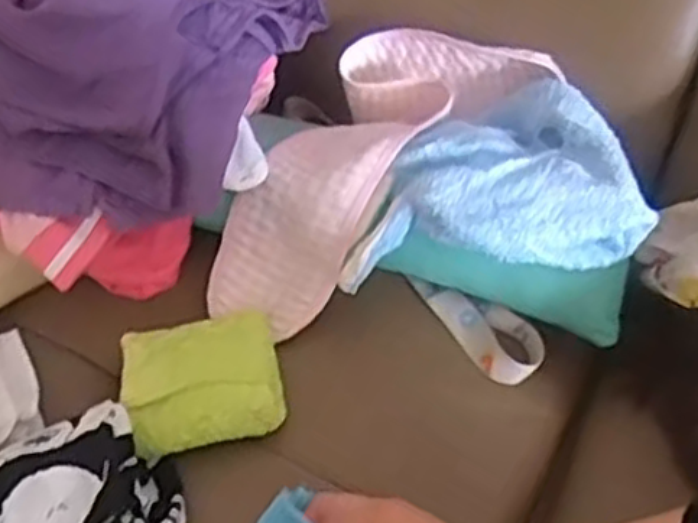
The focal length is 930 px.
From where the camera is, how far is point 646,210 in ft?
1.99

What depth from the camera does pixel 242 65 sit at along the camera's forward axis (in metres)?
0.64

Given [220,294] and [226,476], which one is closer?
[226,476]

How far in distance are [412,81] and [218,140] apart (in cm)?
16.0

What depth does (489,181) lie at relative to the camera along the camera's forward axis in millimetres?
607

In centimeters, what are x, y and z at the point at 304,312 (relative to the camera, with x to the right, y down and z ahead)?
(-3.1, 3.5, 64.2)

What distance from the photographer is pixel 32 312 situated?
0.67 meters

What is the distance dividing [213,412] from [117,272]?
0.15m

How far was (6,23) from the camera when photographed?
1.853 feet

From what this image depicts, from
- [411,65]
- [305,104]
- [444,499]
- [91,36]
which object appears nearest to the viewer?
[91,36]

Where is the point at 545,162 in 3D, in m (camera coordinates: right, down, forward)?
(0.129, -0.065, 0.609)

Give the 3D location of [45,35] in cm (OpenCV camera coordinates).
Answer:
(-18.7, -13.9, 57.1)

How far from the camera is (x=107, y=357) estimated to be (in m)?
0.66

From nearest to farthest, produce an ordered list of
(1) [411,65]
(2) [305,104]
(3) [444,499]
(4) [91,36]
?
1. (4) [91,36]
2. (3) [444,499]
3. (1) [411,65]
4. (2) [305,104]

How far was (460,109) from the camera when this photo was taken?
28.58 inches

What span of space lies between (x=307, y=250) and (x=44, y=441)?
213mm

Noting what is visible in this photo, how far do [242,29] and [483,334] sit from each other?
27.5 cm

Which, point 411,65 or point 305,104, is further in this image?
point 305,104

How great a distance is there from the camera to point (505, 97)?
69.6 centimetres

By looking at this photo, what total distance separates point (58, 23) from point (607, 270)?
1.258ft

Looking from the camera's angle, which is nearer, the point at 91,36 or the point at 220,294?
the point at 91,36

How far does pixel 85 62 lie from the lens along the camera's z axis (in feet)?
1.93

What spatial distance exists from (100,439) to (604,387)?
0.33 metres
